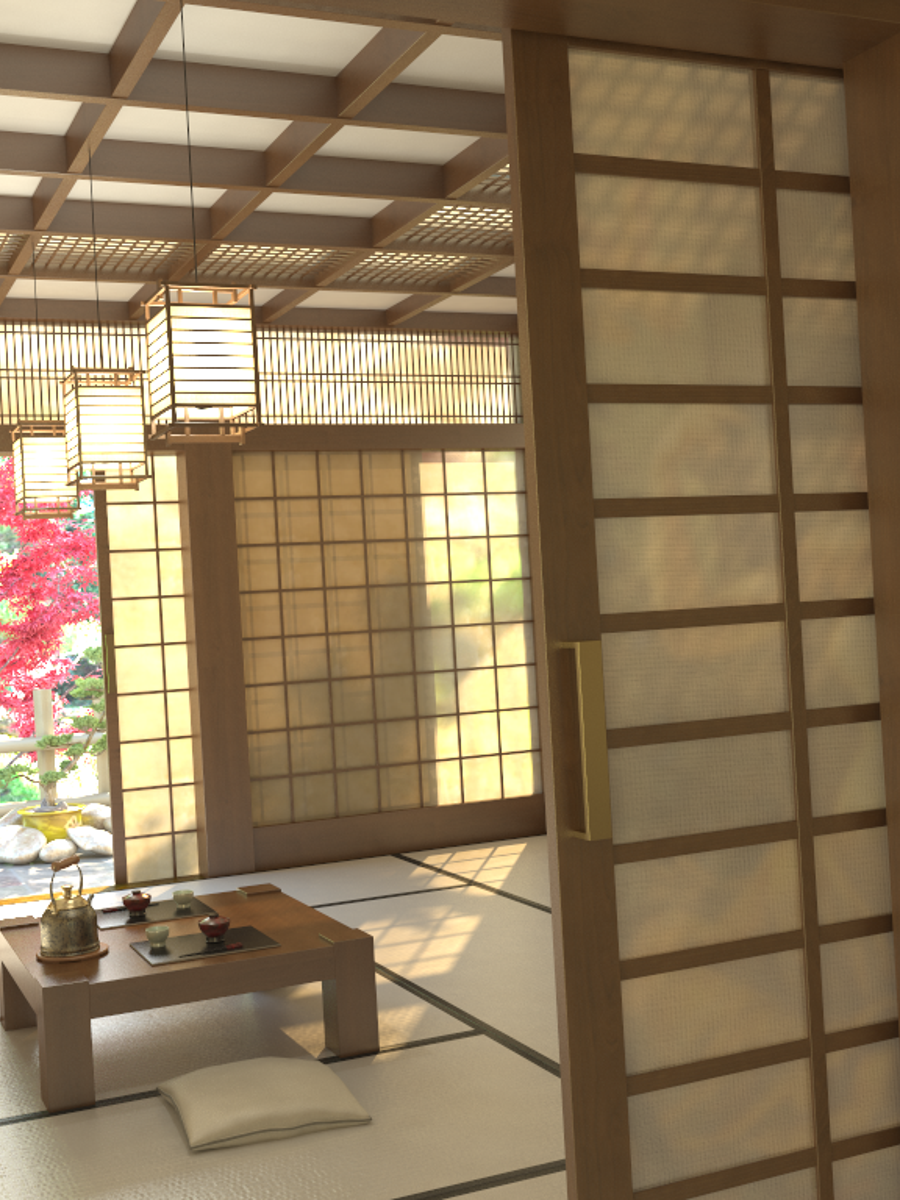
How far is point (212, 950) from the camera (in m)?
4.157
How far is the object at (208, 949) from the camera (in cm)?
417.4
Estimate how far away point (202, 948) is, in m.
4.269
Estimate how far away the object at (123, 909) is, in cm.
487.4
